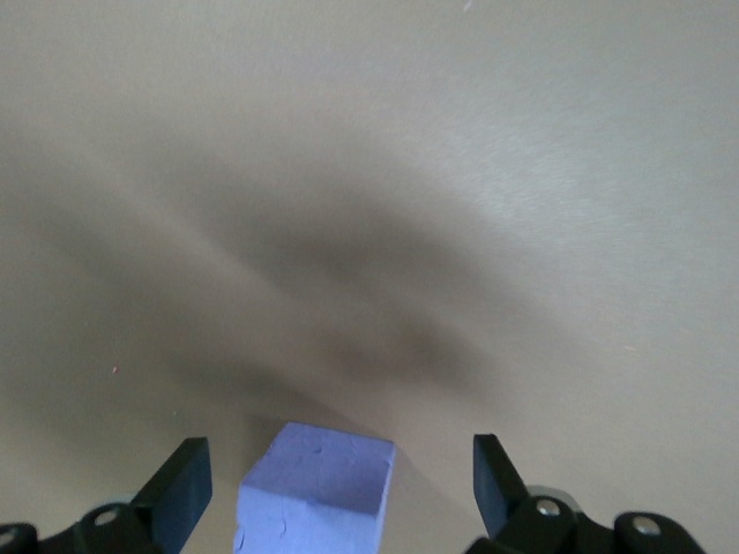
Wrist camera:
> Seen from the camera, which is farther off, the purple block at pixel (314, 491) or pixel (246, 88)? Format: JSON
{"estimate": "pixel (246, 88)"}
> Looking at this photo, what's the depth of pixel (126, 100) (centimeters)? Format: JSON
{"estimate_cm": 22.6}
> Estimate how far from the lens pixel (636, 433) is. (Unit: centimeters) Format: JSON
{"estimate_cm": 21.4}
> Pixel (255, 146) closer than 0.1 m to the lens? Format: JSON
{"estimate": false}
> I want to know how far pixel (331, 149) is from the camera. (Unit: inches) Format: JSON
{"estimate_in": 8.4}
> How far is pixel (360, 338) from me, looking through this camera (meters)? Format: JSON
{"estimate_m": 0.227}
